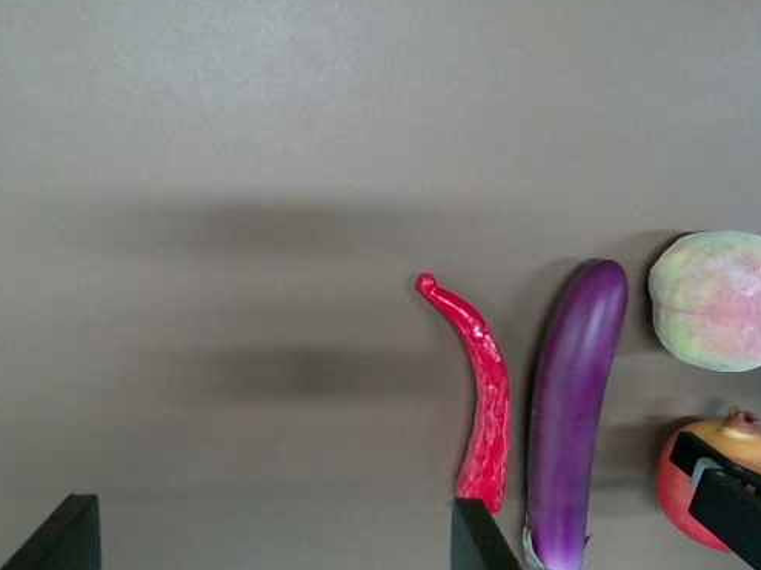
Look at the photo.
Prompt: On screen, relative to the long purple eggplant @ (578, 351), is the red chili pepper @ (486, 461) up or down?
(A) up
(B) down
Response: B

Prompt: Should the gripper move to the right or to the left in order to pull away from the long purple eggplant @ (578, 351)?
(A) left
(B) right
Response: A

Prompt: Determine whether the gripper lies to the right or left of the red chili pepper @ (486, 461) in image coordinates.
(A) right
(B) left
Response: B

